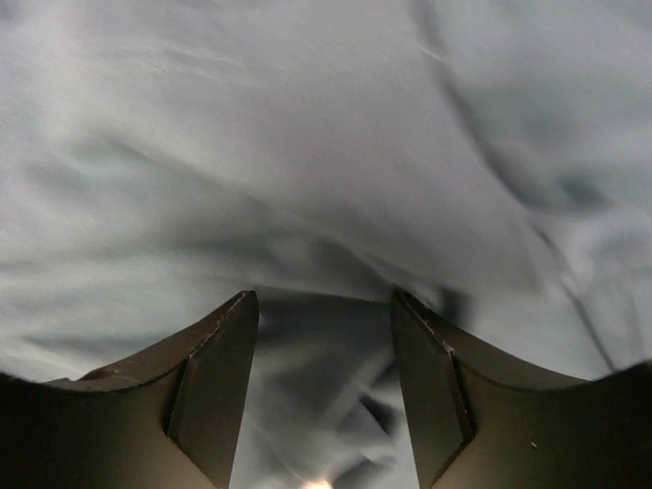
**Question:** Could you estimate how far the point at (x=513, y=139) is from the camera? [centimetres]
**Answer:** It's about 11 cm away.

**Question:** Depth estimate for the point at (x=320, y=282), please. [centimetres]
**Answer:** The point at (x=320, y=282) sits about 14 cm away.

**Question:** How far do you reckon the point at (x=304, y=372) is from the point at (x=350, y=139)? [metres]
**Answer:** About 0.09 m.

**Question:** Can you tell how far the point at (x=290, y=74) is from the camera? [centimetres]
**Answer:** Approximately 11 cm.

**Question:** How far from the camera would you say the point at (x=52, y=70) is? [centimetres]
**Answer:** That's 12 cm.

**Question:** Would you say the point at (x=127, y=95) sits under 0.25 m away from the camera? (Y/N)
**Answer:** Y

